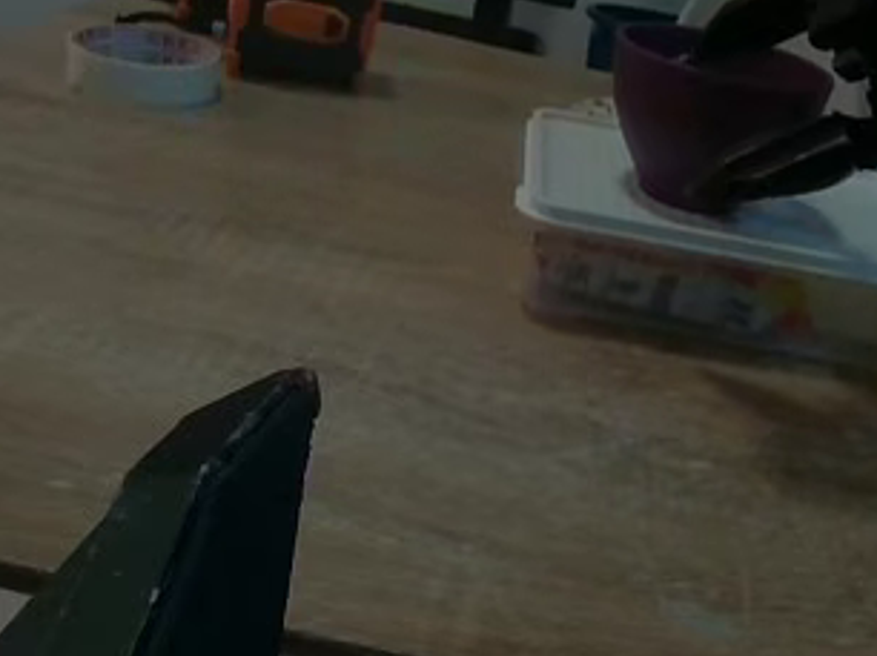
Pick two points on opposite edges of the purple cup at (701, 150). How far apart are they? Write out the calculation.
True span ≈ 6.2 cm
Opposite edges: (687, 208), (725, 60)
Span in the image = √((725 - 687)² + (208 - 60)²) = 153 px
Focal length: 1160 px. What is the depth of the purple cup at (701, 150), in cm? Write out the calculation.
Depth = focal length × true span / span in the image = 1160 × 6.2 / 153 = 47.0 cm
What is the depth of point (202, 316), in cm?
41.8
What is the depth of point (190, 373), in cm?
38.4
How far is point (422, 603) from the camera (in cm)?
31.1
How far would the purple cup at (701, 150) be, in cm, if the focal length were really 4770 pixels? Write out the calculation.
Depth = focal length × true span / span in the image = 4770 × 6.2 / 153 = 193.3 cm
